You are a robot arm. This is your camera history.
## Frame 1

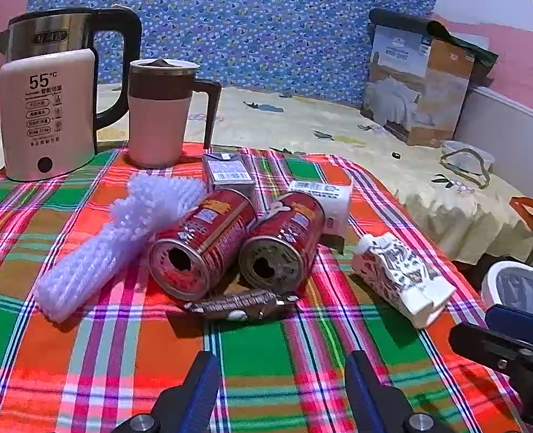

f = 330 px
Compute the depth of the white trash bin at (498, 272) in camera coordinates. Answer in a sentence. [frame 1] The depth is 32.9 cm.
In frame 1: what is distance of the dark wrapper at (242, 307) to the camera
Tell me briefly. About 20.6 cm.
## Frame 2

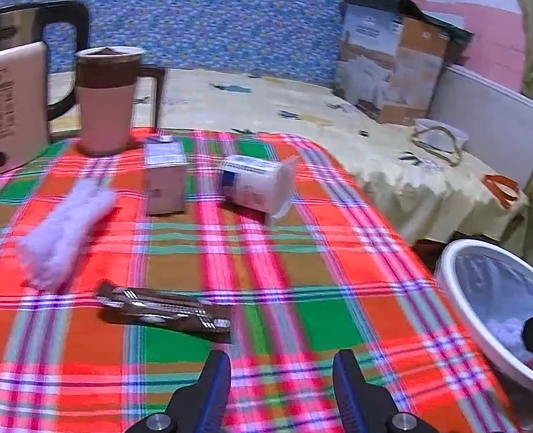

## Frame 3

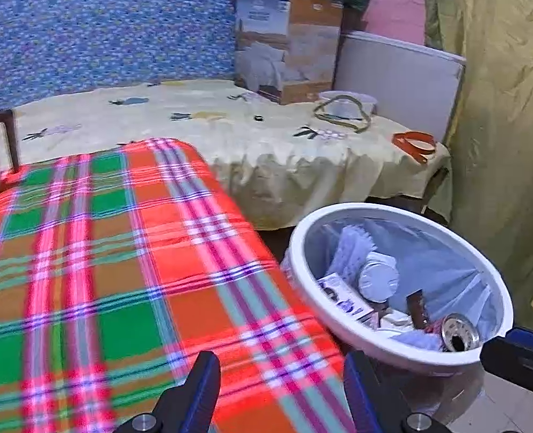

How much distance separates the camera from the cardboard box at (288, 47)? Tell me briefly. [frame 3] Roughly 119.5 cm.
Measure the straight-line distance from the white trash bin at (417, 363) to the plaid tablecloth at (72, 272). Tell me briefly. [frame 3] About 28.0 cm, straight-line.
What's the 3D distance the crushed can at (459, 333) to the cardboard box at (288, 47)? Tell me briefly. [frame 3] Around 123.2 cm, point to point.
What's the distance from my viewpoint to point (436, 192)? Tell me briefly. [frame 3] Looks like 107.4 cm.
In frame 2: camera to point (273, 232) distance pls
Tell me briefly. Roughly 30.1 cm from the viewpoint.
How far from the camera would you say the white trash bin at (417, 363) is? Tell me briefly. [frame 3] 19.9 cm from the camera.
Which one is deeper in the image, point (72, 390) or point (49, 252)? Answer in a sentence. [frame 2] Point (49, 252) sits farther back.
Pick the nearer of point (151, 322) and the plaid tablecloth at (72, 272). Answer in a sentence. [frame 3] The nearer one is point (151, 322).
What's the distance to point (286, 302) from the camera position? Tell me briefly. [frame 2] 23.0 cm.
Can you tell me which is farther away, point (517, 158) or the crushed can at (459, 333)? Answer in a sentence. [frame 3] That would be point (517, 158).
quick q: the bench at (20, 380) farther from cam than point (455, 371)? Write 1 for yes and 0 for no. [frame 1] 0
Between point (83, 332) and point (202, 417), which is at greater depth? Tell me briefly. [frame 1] point (83, 332)
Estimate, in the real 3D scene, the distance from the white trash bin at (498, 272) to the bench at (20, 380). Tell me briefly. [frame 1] ~47.1 cm
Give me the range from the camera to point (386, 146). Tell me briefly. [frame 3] 92.6 cm or so.
